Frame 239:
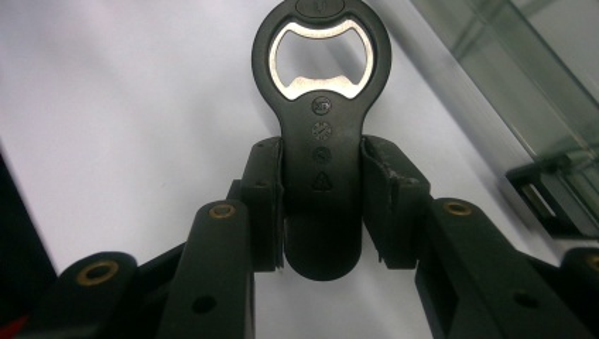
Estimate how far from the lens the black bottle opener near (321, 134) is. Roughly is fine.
about 9 cm

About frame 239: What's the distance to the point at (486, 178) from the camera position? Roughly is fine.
about 11 cm

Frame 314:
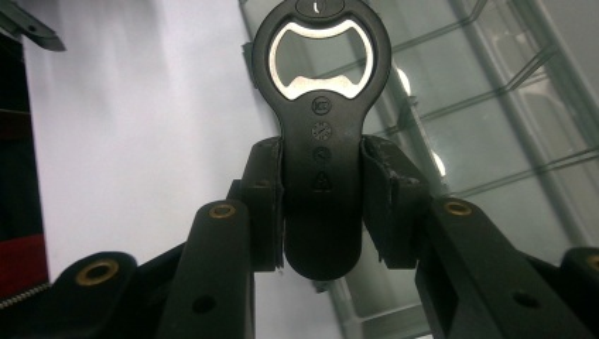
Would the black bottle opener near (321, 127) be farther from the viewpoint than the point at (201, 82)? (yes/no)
no

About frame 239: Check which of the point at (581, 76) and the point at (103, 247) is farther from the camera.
the point at (103, 247)

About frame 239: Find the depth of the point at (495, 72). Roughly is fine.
about 10 cm

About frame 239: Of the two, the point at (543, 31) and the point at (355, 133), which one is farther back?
the point at (543, 31)

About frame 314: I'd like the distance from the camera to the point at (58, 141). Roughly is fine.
about 24 cm

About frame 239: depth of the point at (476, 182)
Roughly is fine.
about 11 cm

